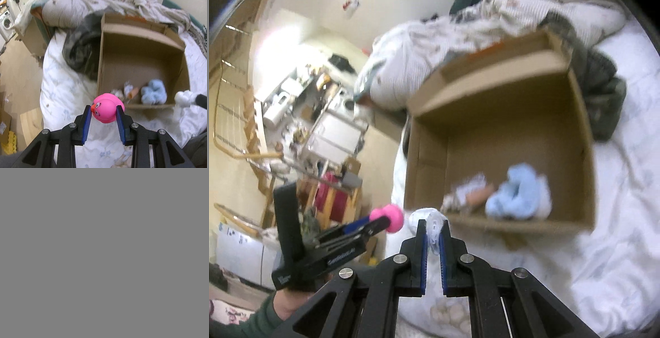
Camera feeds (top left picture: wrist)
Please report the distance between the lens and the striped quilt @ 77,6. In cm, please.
Roughly 33.3 centimeters.
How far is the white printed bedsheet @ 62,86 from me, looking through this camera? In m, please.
It's roughly 0.286 meters from the lens.
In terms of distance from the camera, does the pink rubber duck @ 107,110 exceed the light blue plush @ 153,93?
No.
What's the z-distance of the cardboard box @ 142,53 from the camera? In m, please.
Somewhere near 0.293 meters.
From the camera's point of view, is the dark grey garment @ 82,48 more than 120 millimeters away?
Yes.
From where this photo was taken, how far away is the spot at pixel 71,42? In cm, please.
Roughly 27.2 centimeters.
